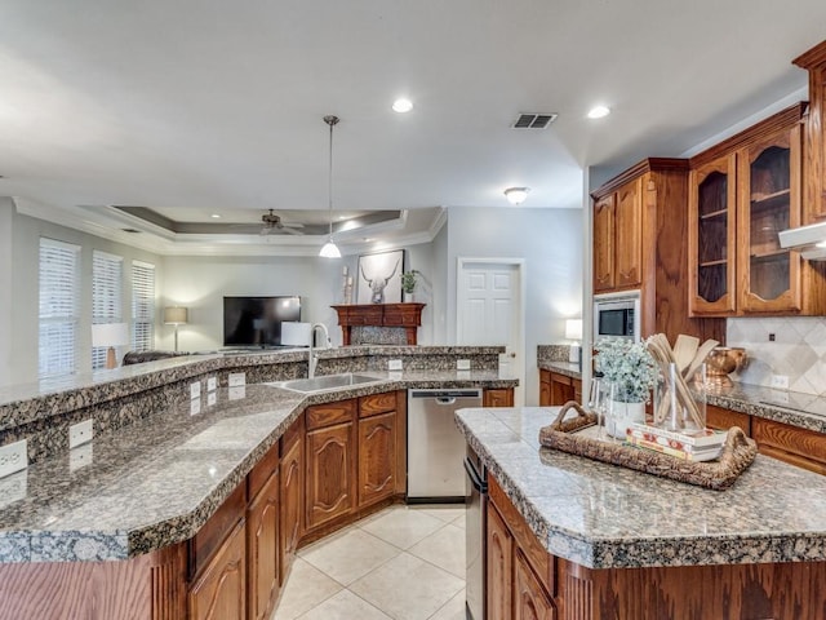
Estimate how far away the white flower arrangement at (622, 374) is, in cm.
128.9
